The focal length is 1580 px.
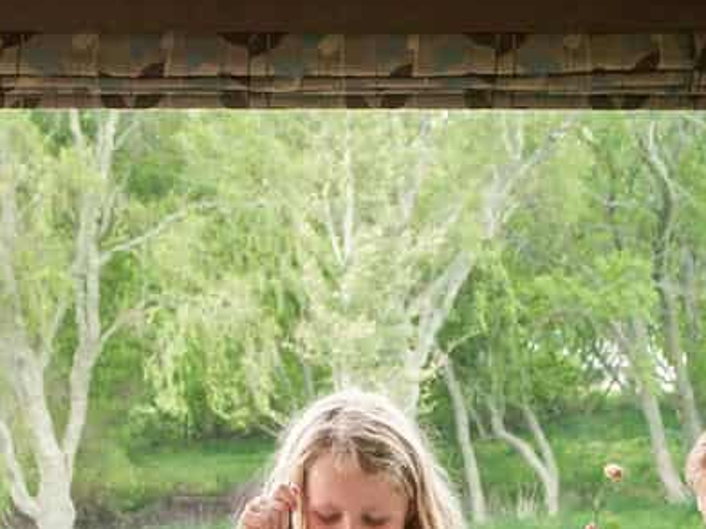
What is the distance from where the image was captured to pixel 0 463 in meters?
3.63

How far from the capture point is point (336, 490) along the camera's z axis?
2.47 meters

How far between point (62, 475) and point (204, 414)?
0.36 metres

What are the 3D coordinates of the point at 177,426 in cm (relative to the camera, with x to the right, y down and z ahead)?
(-40, 37, 363)

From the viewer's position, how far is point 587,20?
11.3 ft

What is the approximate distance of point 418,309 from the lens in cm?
363

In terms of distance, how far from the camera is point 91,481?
3.64 metres

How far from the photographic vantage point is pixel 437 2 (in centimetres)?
344

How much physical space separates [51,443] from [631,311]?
136 centimetres

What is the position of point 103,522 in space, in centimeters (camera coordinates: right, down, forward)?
(-58, 60, 365)

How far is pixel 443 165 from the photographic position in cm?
361

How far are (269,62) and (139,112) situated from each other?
34cm

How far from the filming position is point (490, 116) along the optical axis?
3.62m

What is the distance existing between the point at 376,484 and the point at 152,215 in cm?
130

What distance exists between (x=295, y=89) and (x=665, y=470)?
1208 millimetres

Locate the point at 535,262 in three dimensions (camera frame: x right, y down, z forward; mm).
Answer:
(414, -3, 3606)

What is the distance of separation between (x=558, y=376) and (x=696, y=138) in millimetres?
622

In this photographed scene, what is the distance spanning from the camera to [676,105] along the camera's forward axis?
11.5ft
